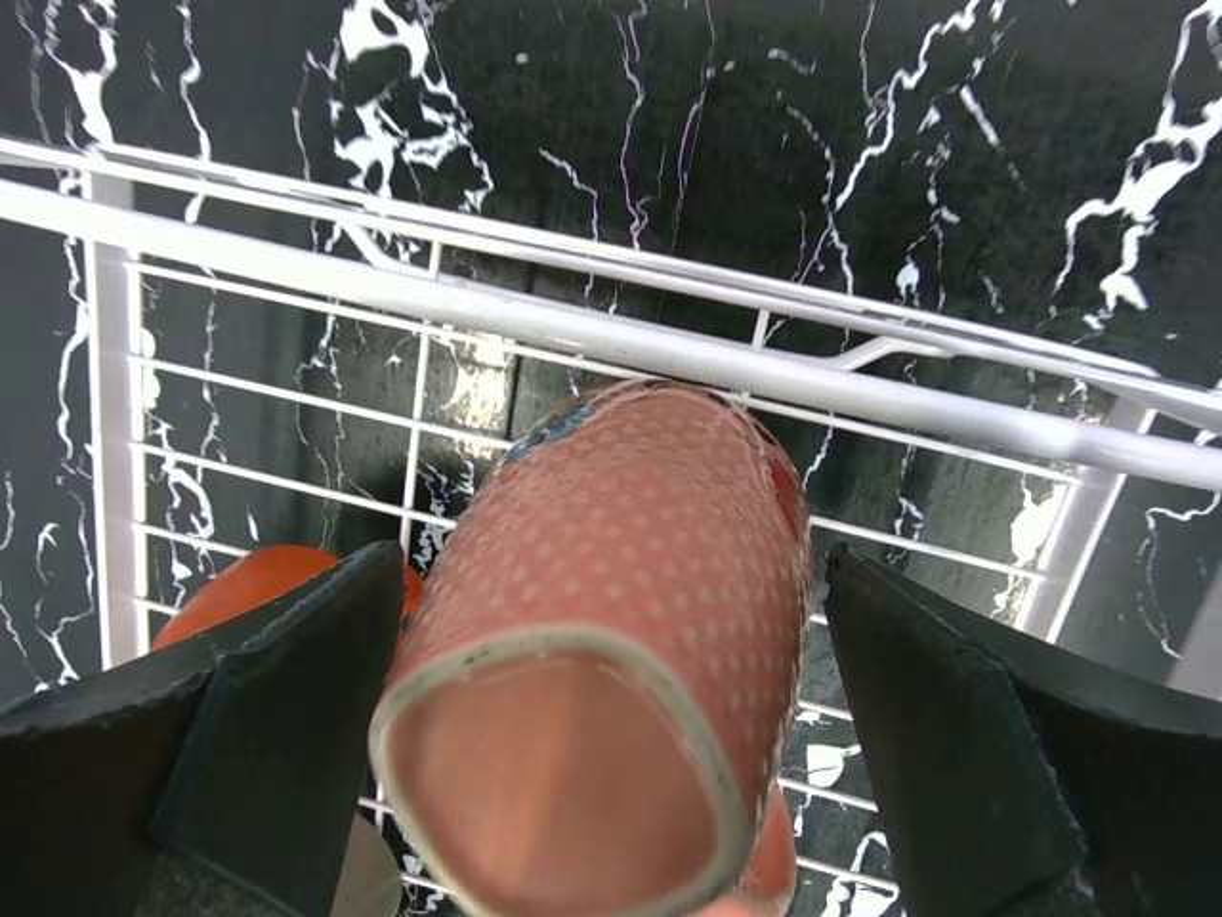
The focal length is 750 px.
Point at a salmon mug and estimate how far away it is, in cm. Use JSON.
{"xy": [583, 711], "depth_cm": 9.8}
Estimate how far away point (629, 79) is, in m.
0.21
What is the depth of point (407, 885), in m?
0.31
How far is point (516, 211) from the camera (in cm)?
22.4
